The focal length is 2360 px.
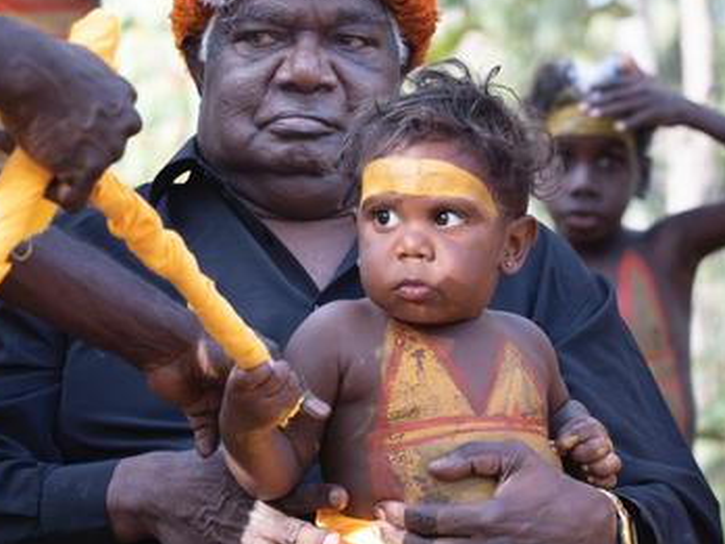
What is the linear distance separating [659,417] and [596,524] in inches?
23.8

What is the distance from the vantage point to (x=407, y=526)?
12.5 ft

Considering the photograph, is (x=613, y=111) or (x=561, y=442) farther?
(x=613, y=111)

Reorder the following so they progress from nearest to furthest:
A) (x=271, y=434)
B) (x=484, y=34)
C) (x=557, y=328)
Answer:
(x=271, y=434) < (x=557, y=328) < (x=484, y=34)

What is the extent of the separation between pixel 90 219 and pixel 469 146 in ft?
3.12

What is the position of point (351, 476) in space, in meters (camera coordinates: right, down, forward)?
(-0.02, 0.34, 3.89)

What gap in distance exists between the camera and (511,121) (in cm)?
409

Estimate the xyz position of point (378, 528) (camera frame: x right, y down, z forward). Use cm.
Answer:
(3, 41, 383)

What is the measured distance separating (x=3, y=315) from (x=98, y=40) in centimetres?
132

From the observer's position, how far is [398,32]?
15.9 ft

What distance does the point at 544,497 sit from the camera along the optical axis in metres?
3.87

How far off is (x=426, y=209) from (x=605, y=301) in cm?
79

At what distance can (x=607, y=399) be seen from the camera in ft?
14.4

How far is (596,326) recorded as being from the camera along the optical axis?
4.50 metres

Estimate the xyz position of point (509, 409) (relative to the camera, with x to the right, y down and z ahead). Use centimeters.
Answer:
(24, 23, 392)

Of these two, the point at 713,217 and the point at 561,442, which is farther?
the point at 713,217

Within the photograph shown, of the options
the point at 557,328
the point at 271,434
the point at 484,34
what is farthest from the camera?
the point at 484,34

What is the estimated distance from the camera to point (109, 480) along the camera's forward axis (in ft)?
13.6

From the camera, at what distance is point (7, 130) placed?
3186mm

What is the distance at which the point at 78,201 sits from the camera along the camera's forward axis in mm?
3130

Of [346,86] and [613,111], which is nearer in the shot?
[346,86]

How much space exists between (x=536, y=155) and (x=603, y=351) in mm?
525

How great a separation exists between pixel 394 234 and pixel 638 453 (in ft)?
2.51
